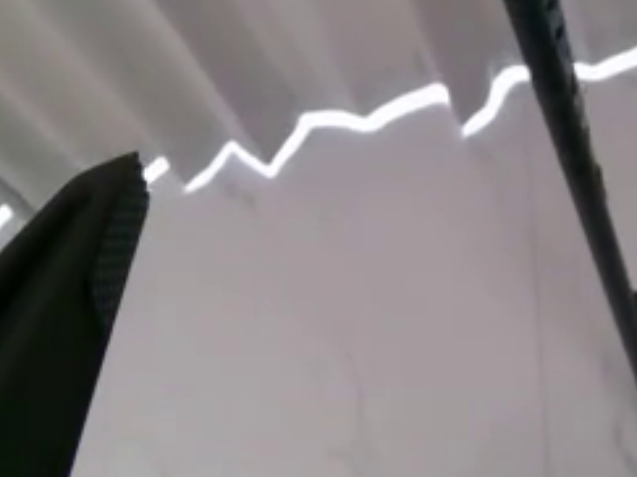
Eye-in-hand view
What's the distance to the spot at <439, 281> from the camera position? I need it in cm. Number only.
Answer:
129
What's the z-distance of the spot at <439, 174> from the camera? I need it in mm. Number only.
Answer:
1402
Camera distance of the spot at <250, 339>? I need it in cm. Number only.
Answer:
138
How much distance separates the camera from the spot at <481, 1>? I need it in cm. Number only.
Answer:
131
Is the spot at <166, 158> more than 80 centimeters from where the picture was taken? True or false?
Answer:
True
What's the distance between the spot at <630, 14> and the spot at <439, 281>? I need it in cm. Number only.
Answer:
53
